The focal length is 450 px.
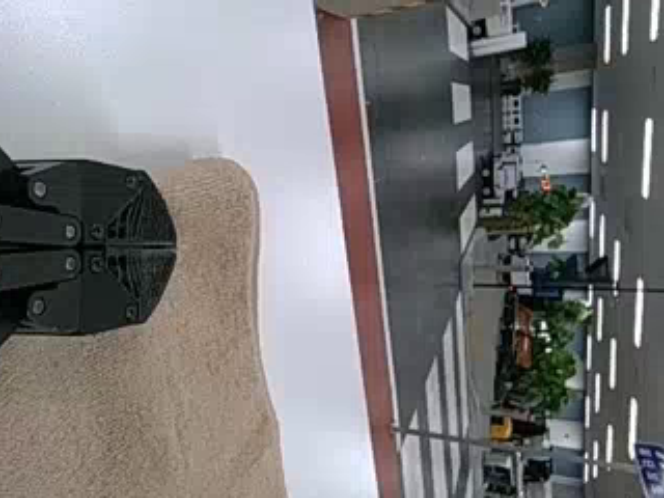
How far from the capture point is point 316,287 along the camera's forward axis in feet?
1.290

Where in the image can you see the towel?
[198, 382]

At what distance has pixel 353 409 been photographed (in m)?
0.469

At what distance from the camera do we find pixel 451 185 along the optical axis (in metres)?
5.954

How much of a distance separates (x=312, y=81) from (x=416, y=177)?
3.984m

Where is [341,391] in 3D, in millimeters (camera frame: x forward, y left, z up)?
(442, -9, -140)

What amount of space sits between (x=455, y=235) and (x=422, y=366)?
7.551 feet

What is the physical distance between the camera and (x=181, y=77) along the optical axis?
248 millimetres

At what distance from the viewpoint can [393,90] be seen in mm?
3607

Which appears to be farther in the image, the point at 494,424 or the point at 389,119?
the point at 494,424

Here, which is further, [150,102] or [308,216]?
[308,216]

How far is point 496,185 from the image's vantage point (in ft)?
29.235

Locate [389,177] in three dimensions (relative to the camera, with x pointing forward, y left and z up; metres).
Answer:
(3.508, -0.444, 0.558)

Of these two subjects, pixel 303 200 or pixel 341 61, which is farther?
pixel 341 61

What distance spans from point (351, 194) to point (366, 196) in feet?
0.849

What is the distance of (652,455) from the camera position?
8.951ft

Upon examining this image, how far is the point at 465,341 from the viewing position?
660.1cm

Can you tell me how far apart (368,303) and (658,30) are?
6.659 m
